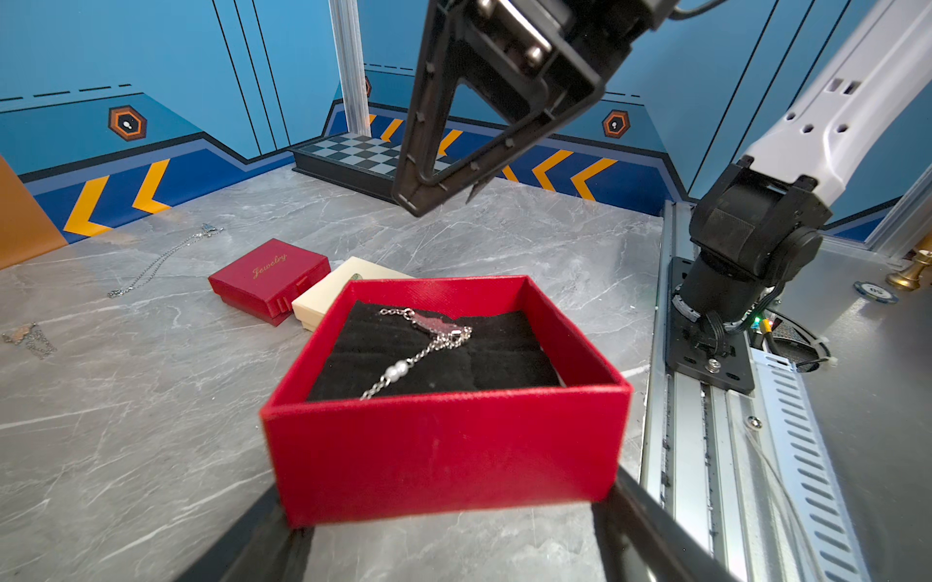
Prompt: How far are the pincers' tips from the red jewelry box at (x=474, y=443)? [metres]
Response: From the end effector fingertips to the red jewelry box at (x=474, y=443) it is 0.035 m.

